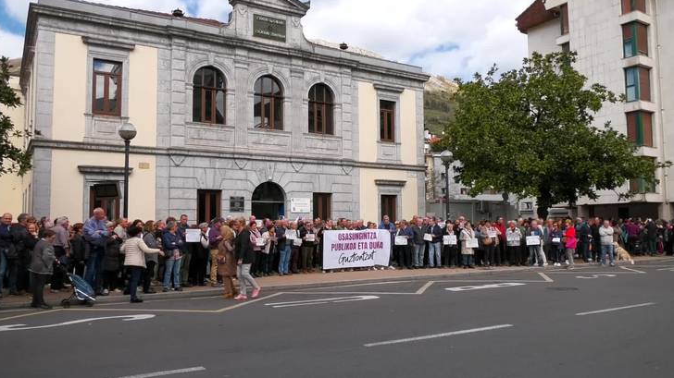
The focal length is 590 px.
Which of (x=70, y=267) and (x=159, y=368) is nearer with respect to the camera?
(x=159, y=368)

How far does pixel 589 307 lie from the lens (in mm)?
10785

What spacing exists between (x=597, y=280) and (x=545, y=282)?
5.34ft

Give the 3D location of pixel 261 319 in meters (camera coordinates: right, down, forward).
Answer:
(-1.27, 2.20, 9.96)

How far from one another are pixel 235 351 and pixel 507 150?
758 inches

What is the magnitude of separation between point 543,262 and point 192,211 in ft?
42.9

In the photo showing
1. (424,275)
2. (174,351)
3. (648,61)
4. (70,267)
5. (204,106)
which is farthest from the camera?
(648,61)

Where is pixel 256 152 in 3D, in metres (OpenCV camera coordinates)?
(-3.13, -1.45, 23.11)

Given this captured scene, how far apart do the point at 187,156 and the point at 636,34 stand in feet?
95.1

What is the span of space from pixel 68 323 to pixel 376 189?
17737 millimetres

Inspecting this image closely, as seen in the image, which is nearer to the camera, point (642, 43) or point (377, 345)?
point (377, 345)

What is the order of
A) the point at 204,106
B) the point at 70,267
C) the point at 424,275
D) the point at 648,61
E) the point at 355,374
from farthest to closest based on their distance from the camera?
the point at 648,61 > the point at 204,106 > the point at 424,275 > the point at 70,267 > the point at 355,374

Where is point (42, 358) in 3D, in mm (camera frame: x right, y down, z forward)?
(-3495, 2008, 7001)

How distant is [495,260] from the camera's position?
22.3m

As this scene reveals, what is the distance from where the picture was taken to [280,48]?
78.3 ft

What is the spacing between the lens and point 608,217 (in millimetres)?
38452

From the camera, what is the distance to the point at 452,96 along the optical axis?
95.1 feet

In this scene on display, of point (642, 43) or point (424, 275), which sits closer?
point (424, 275)

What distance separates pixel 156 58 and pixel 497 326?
16767 millimetres

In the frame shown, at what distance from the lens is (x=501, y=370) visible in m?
6.24

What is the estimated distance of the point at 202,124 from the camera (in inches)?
863

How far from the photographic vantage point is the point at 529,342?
7647 millimetres

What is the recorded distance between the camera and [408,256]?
66.9ft
